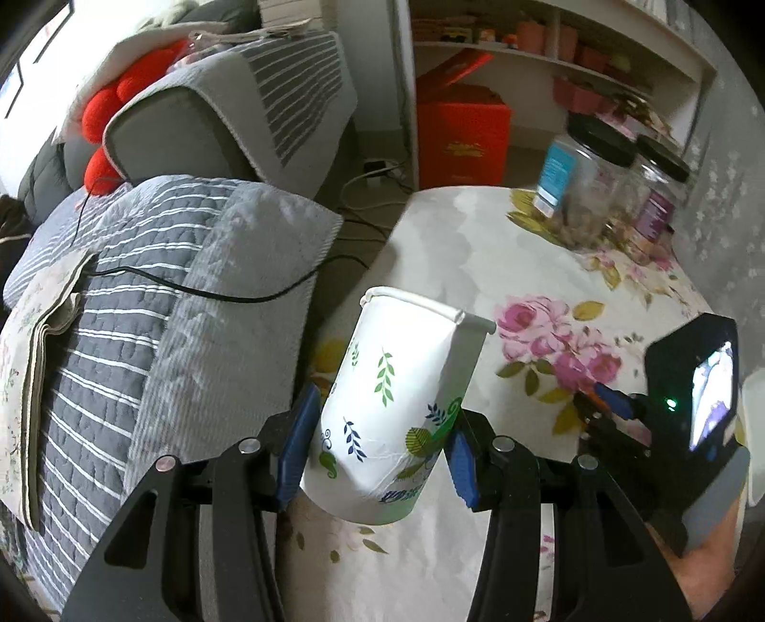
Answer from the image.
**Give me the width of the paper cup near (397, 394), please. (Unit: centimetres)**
Around 4.1 centimetres, I'd say.

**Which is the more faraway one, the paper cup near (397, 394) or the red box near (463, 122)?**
The red box, it's more distant.

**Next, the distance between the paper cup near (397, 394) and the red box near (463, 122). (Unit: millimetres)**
It comes to 811 millimetres.

